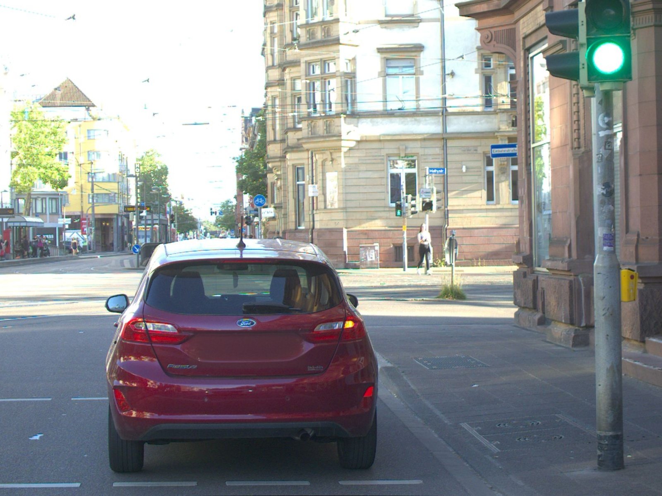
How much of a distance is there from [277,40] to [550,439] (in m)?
67.0

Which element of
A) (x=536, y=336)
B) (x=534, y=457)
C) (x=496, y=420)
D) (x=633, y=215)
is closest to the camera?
(x=534, y=457)

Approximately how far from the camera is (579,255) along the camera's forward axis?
16.3 metres

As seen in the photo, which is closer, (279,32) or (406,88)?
(406,88)

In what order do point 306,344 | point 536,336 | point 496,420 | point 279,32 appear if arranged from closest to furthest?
point 306,344 < point 496,420 < point 536,336 < point 279,32

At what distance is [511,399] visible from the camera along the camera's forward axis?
41.1 ft

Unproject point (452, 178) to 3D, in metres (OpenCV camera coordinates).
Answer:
(5.01, -2.86, 58.81)

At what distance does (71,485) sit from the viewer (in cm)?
865

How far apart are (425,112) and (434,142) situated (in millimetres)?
1314

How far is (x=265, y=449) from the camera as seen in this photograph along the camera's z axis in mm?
8146

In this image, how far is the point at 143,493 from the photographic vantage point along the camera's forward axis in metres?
8.36

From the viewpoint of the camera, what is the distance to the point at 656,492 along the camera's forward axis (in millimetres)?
8061

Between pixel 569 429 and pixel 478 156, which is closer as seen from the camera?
pixel 569 429

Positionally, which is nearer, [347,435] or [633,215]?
[347,435]

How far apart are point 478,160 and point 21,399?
1847 inches

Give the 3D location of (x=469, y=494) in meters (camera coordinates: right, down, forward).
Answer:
(0.82, 1.45, 8.43)

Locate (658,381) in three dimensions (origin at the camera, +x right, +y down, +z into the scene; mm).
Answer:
(2865, 1158, 12438)

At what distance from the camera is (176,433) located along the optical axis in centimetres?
816

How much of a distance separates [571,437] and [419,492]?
2197 mm

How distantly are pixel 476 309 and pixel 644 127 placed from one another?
1368 centimetres

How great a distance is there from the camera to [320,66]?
5976 cm

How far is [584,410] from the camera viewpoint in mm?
11566

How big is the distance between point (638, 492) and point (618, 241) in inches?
325
